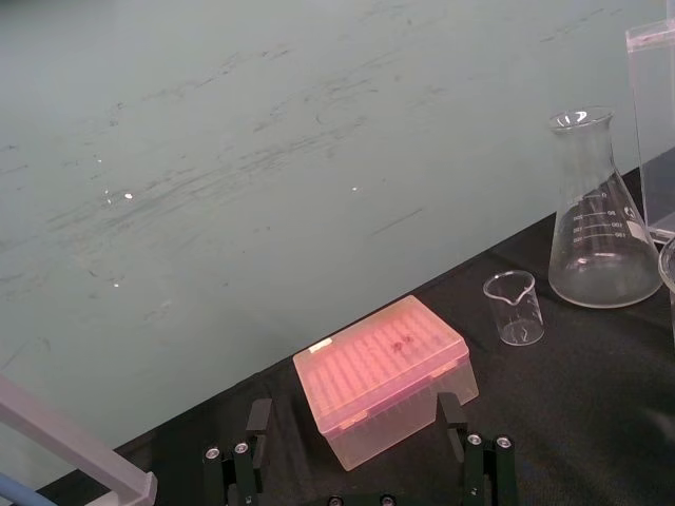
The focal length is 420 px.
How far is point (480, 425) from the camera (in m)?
0.27
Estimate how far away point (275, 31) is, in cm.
56.4
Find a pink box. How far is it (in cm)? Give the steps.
Position in the image: (382, 373)
Opposite edges: (313, 417), (463, 339)
Apparent span = √((463 - 313)² + (417 - 339)²) = 169 px
Actual span ≈ 11.3 cm
Distance = focal length · actual span / apparent span = 420 · 11.3 / 169 = 28.1 cm
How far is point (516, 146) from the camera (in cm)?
73.0
